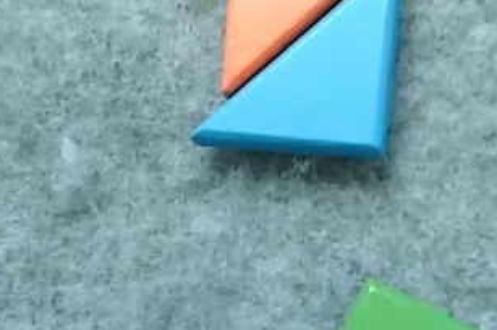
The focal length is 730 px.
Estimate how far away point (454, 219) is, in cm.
12.8
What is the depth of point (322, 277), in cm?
13.2
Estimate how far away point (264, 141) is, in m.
0.127
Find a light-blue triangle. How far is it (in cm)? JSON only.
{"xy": [321, 101], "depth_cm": 12.5}
